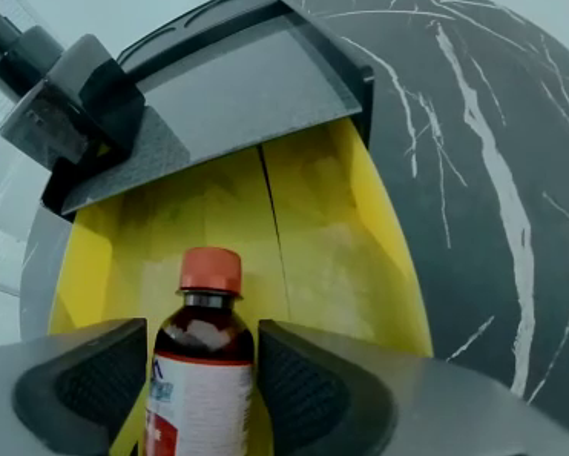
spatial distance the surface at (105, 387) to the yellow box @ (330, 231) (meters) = 0.13
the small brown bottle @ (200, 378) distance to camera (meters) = 0.08
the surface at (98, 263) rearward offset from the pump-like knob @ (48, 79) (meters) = 0.08
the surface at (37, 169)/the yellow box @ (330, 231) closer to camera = yellow box @ (330, 231)
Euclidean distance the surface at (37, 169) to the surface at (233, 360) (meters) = 0.83
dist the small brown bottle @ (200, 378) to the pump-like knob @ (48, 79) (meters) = 0.15
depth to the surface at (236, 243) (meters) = 0.14
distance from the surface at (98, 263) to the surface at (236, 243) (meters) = 0.11
